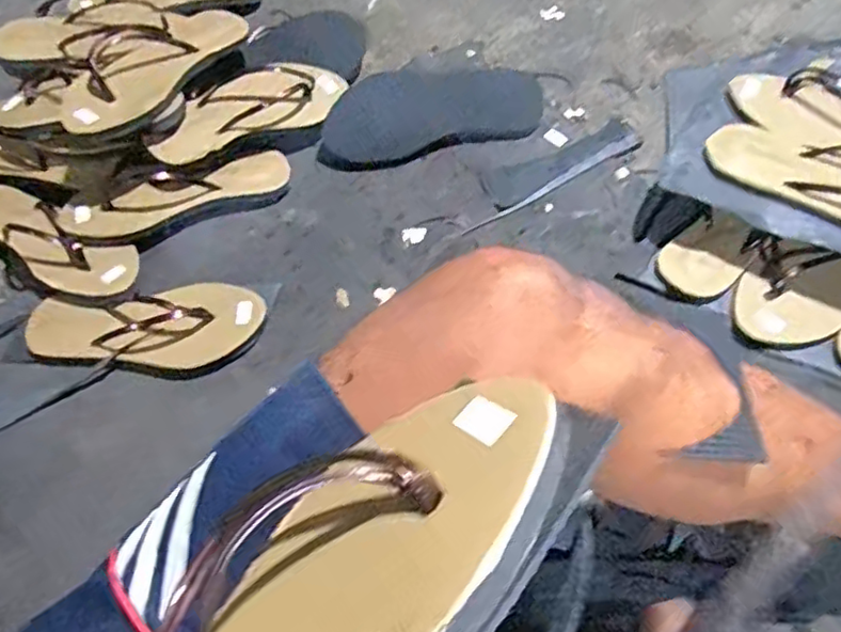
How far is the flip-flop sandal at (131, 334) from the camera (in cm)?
66.1
